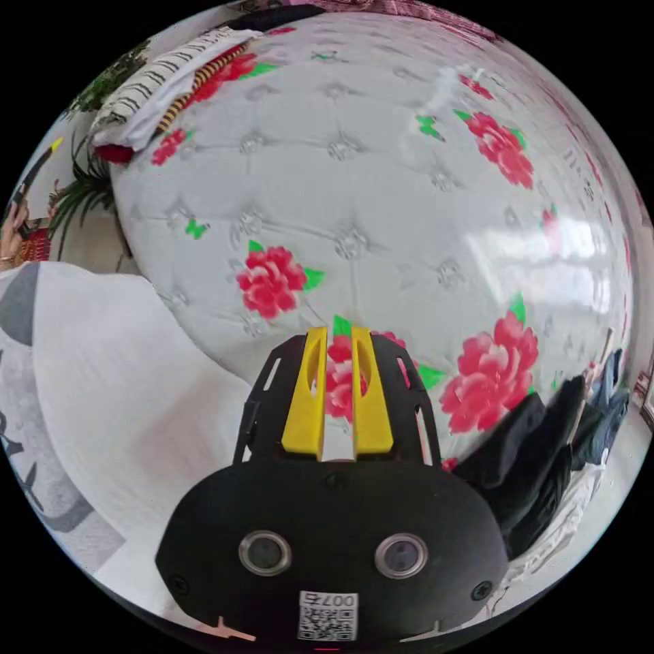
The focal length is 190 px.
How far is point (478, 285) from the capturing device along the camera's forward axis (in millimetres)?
197

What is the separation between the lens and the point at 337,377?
11.5cm
